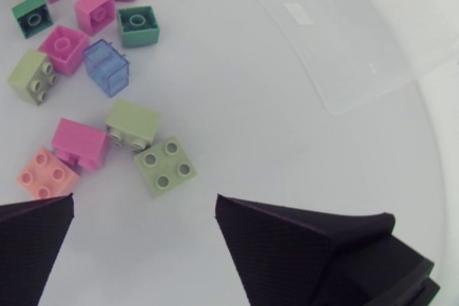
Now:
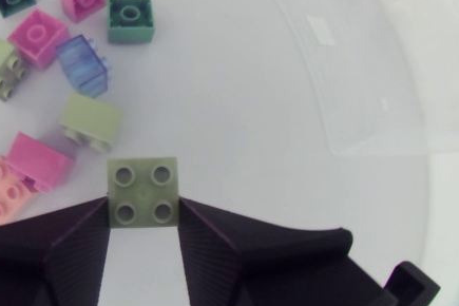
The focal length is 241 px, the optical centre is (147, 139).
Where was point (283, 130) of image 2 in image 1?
[281, 99]
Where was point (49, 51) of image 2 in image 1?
[76, 55]
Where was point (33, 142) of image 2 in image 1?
[78, 126]
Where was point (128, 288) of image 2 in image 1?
[172, 257]
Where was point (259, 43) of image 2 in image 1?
[246, 32]
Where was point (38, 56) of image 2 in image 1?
[67, 61]
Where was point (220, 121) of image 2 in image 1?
[226, 98]
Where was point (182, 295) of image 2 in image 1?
[223, 258]
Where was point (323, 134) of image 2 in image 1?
[318, 99]
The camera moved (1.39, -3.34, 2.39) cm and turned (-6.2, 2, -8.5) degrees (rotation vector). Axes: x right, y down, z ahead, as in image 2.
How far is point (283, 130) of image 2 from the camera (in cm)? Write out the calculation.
Same point in image 1: (281, 99)
Lens distortion: too large to triangulate
Depth: about 17.5 cm
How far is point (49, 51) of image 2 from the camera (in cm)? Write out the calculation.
Same point in image 1: (76, 55)
Lens distortion: too large to triangulate
Depth: about 14.2 cm
